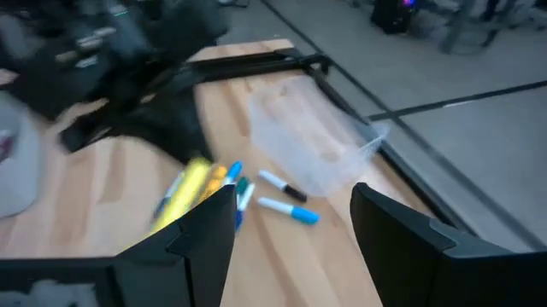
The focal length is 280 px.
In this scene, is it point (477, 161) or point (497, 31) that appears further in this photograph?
point (497, 31)

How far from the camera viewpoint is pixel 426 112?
2080 millimetres

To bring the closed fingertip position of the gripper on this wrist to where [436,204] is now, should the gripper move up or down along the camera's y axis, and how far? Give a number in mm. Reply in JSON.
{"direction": "down", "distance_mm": 53}

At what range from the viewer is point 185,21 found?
0.578 feet

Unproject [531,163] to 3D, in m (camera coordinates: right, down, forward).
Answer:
(1.612, 0.066, 1.716)

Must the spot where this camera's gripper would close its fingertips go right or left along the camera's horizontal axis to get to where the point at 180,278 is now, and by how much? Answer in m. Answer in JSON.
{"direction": "left", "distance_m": 0.028}

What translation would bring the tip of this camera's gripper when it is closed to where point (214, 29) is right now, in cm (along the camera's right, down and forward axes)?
(-4.7, -9.7, 6.8)

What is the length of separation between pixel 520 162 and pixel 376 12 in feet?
7.73

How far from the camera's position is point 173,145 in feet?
0.78

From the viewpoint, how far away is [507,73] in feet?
8.38

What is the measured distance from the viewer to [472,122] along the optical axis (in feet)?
6.57

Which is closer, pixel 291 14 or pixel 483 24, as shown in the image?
pixel 483 24

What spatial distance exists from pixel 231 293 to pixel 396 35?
354.0cm

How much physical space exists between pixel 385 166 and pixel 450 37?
3.13m

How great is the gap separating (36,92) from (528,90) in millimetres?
3261

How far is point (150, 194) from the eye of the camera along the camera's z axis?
15.57 inches

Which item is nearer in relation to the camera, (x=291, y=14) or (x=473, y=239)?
(x=473, y=239)

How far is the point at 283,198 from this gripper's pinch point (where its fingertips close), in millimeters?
295

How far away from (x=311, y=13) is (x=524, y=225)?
320.2 cm

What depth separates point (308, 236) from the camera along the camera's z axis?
35.9 cm

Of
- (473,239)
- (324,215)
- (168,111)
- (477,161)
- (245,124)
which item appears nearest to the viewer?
(473,239)

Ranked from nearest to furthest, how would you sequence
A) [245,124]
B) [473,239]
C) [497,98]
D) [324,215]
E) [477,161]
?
[473,239] < [324,215] < [245,124] < [477,161] < [497,98]

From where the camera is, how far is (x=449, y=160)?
1706 millimetres

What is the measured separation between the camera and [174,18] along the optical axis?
0.18 m

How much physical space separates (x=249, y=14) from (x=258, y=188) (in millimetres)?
3532

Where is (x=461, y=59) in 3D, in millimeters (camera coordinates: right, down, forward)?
(1892, -931, 2746)

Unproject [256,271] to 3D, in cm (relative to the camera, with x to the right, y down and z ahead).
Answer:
(-1.7, 13.8, 32.3)
